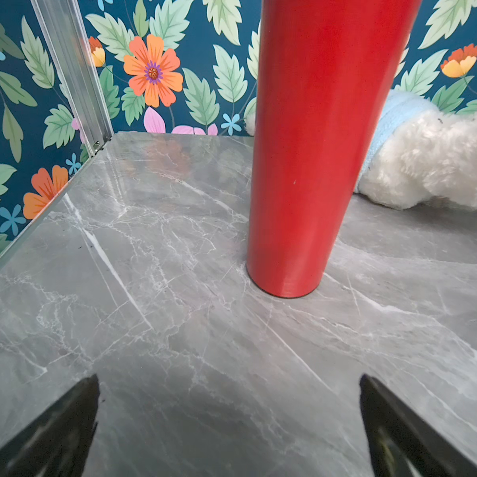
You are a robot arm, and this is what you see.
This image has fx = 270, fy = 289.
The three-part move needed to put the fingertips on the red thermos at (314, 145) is 3.8 cm to the right, 6.8 cm up and 7.1 cm forward.
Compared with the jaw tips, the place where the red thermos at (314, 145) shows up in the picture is higher.
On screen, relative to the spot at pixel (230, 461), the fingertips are higher.
